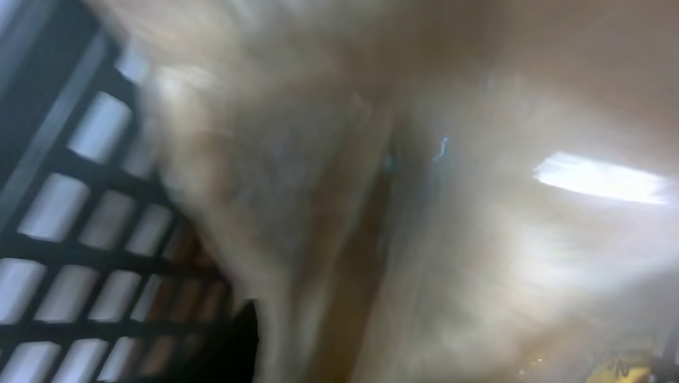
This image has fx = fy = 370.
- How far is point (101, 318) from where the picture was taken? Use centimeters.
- 17.9 cm.
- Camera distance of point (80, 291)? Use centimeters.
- 16.7 cm.
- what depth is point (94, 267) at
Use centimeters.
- 17.0 cm.
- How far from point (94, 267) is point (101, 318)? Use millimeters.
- 28 mm.
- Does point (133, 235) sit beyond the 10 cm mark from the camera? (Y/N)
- Y.
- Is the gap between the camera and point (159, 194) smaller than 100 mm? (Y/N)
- N.
